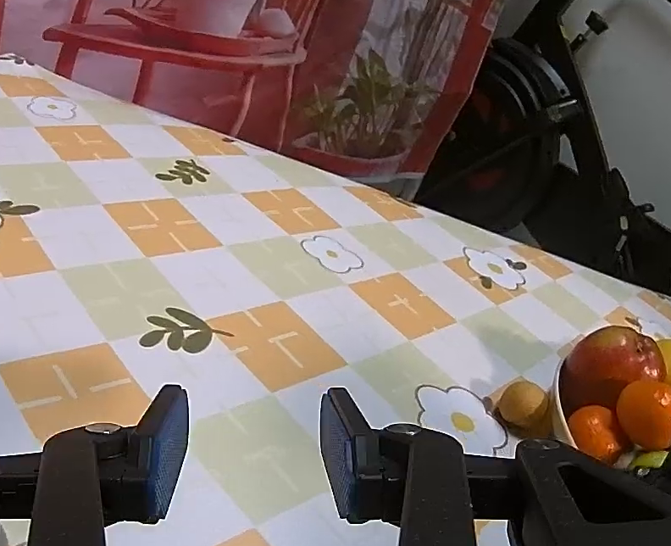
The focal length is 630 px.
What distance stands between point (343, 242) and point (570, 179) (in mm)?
1062

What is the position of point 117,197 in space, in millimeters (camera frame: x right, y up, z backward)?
(-134, 47, -374)

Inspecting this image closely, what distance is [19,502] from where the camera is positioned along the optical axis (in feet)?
0.287

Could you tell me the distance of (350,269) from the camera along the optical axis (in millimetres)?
409

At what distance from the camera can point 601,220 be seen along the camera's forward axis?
4.161 feet

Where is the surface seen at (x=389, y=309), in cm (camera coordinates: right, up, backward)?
(3.3, -2.2, -38.7)

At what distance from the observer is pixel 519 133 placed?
1.365 m

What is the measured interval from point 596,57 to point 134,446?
5.517 ft

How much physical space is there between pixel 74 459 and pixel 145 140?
40.3 cm

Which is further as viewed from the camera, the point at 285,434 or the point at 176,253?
the point at 176,253

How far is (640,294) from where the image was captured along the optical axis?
0.587m

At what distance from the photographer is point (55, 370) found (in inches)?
9.62

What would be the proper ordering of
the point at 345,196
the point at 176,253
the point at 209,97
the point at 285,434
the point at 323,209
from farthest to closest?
the point at 209,97 → the point at 345,196 → the point at 323,209 → the point at 176,253 → the point at 285,434

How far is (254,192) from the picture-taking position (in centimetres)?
45.0

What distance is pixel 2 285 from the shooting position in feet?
0.886

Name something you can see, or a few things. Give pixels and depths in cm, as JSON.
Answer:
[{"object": "cream bowl", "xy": [557, 409], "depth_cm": 31.7}]

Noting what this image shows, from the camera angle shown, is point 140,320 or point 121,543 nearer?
point 121,543

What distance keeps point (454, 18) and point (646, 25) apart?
1.965 feet
